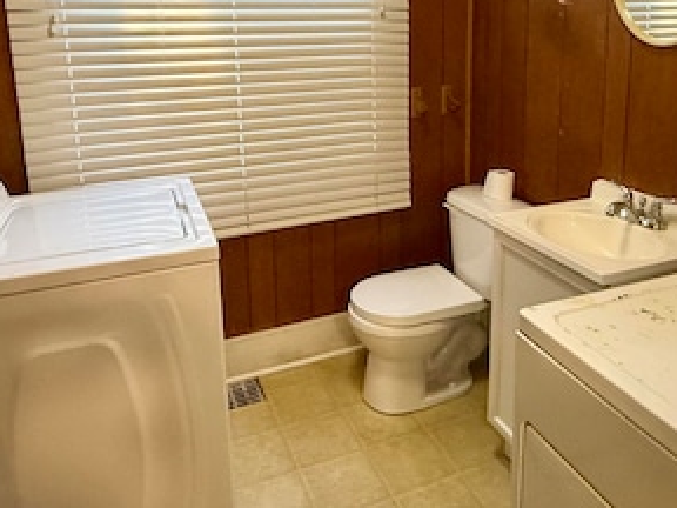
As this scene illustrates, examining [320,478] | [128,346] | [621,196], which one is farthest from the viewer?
[320,478]

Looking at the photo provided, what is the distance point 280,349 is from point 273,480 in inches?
23.8

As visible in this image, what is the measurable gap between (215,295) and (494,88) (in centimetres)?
146

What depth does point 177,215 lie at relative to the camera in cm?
172

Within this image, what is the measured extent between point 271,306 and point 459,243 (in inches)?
30.5

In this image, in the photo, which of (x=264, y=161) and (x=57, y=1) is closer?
(x=57, y=1)

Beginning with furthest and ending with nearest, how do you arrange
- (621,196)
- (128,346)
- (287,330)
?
(287,330), (621,196), (128,346)

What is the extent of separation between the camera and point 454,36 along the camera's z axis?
2436mm

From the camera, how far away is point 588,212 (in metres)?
1.81

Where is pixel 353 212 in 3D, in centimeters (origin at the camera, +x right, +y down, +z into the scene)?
(7, -18, 255)

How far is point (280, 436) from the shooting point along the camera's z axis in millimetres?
2311

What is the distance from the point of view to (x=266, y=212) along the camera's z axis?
2408 mm

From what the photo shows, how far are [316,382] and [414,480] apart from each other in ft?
2.06

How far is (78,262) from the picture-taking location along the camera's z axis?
56.1 inches

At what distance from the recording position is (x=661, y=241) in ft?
5.20

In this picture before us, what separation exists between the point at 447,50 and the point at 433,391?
1.32m

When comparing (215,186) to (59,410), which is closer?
(59,410)

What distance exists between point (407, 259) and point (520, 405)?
1.58 metres

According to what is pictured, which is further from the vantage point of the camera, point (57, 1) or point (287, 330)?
point (287, 330)

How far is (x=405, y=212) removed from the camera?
2.66 metres

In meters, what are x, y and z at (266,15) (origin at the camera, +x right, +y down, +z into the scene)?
(-0.25, -0.85, 2.14)

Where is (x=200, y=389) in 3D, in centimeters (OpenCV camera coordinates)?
(-31, 29, 158)

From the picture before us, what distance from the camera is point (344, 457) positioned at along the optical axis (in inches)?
86.4
